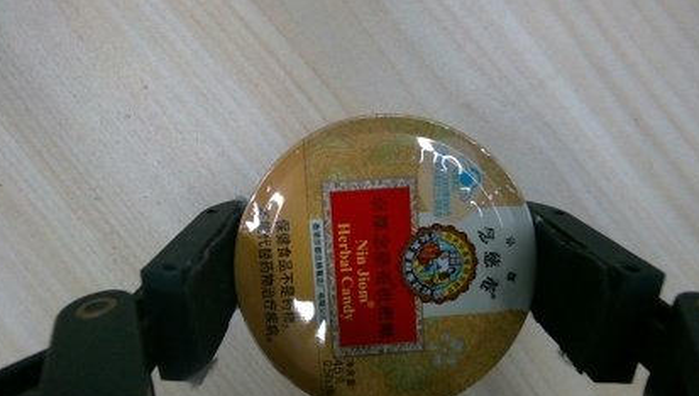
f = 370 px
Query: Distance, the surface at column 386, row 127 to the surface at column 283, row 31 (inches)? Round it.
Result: approx. 2 inches
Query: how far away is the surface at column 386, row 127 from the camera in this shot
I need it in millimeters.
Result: approx. 70 millimeters
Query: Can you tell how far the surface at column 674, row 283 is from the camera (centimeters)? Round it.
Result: approx. 11 centimeters
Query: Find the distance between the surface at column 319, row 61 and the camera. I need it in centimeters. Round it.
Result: approx. 10 centimeters
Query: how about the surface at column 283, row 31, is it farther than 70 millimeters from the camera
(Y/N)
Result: Y
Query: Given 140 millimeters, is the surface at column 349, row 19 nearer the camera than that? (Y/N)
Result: Y
